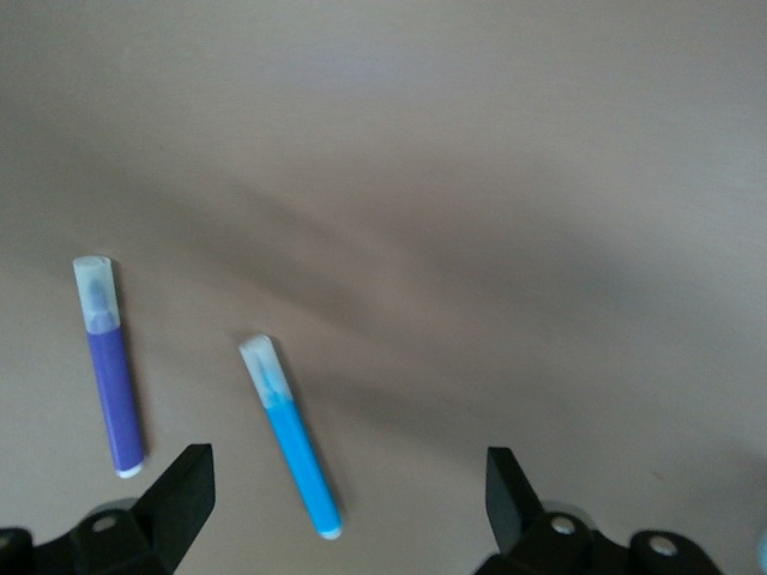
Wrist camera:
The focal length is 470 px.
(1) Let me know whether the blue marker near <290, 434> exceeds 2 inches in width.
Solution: no
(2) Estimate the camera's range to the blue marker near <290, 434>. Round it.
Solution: about 24 centimetres
